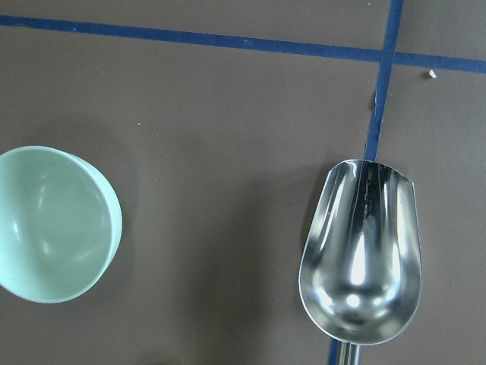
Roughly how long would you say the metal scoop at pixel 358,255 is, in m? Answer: It measures roughly 0.155 meters.
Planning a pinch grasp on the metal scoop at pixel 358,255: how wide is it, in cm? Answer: About 9.8 centimeters, judging by the image.
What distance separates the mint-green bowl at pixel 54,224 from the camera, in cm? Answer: Roughly 34.7 centimeters.
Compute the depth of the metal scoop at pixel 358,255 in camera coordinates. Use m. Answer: Maybe 0.296 meters.
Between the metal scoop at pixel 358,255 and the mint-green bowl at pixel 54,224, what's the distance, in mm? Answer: ~290 millimeters
